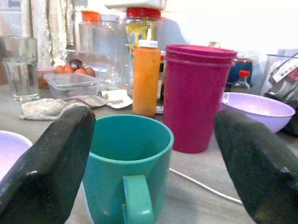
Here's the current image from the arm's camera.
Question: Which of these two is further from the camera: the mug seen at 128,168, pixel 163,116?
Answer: pixel 163,116

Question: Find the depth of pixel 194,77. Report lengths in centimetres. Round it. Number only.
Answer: 26

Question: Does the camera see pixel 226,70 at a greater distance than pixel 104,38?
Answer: no

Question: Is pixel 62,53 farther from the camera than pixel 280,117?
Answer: yes

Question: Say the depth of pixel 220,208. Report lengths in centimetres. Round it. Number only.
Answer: 21

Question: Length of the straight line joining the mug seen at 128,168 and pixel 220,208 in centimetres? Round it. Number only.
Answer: 14

